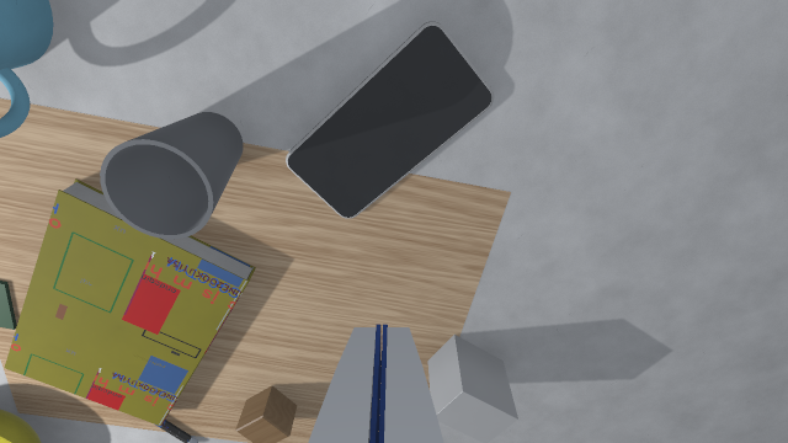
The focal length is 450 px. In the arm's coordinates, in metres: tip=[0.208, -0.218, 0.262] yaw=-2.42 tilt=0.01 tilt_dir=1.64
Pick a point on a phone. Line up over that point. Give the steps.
Phone: pixel (392, 122)
Going straight down, the gripper lands at: (393, 119)
Offset right in the image ≈ -0.001 m
Offset up in the image ≈ -0.002 m
Image right, in the arm's axes = (cos(yaw), sin(yaw)) = (cos(-2.42), sin(-2.42)) = (-0.751, -0.661)
Image up, in the arm's axes = (-sin(yaw), cos(yaw)) = (0.661, -0.751)
Move = offset right × image right + offset up × image up = -0.001 × (-0.751, -0.661) + (-0.002) × (0.661, -0.751) = (-0.001, 0.002) m
Goal = tip + move = (0.208, -0.218) + (-0.001, 0.002) = (0.207, -0.216) m
Length of the move = √((-0.001)² + 0.002²) = 0.002 m
Lined up to begin with (within 0.02 m)? 0.002 < 0.02, so yes
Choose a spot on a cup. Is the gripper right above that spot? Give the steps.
Cup: pixel (170, 181)
Going straight down, the gripper lands at: (393, 119)
Offset right in the image ≈ -0.161 m
Offset up in the image ≈ -0.036 m
Image right, in the arm's axes = (cos(yaw), sin(yaw)) = (cos(-2.42), sin(-2.42)) = (-0.751, -0.661)
Image up, in the arm's axes = (-sin(yaw), cos(yaw)) = (0.661, -0.751)
Move = offset right × image right + offset up × image up = -0.161 × (-0.751, -0.661) + (-0.036) × (0.661, -0.751) = (0.097, 0.133) m
Goal = tip + move = (0.208, -0.218) + (0.097, 0.133) = (0.305, -0.085) m
Length of the move = √(0.097² + 0.133²) = 0.165 m
Lined up (within 0.02 m)? 0.165 ≥ 0.02, so no
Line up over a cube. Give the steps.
Cube: pixel (267, 417)
Going straight down, the gripper lands at: (393, 119)
Offset right in the image ≈ -0.128 m
Offset up in the image ≈ -0.302 m
Image right, in the arm's axes = (cos(yaw), sin(yaw)) = (cos(-2.42), sin(-2.42)) = (-0.751, -0.661)
Image up, in the arm's axes = (-sin(yaw), cos(yaw)) = (0.661, -0.751)
Move = offset right × image right + offset up × image up = -0.128 × (-0.751, -0.661) + (-0.302) × (0.661, -0.751) = (-0.103, 0.311) m
Goal = tip + move = (0.208, -0.218) + (-0.103, 0.311) = (0.105, 0.093) m
Length of the move = √((-0.103)² + 0.311²) = 0.328 m
Lined up to begin with (within 0.02 m)? 0.328 ≥ 0.02, so no
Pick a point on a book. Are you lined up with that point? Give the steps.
Book: pixel (121, 308)
Going straight down, the gripper lands at: (393, 119)
Offset right in the image ≈ -0.248 m
Offset up in the image ≈ -0.172 m
Image right, in the arm's axes = (cos(yaw), sin(yaw)) = (cos(-2.42), sin(-2.42)) = (-0.751, -0.661)
Image up, in the arm's axes = (-sin(yaw), cos(yaw)) = (0.661, -0.751)
Move = offset right × image right + offset up × image up = -0.248 × (-0.751, -0.661) + (-0.172) × (0.661, -0.751) = (0.073, 0.293) m
Goal = tip + move = (0.208, -0.218) + (0.073, 0.293) = (0.281, 0.075) m
Length of the move = √(0.073² + 0.293²) = 0.302 m
Lined up (within 0.02 m)? 0.302 ≥ 0.02, so no
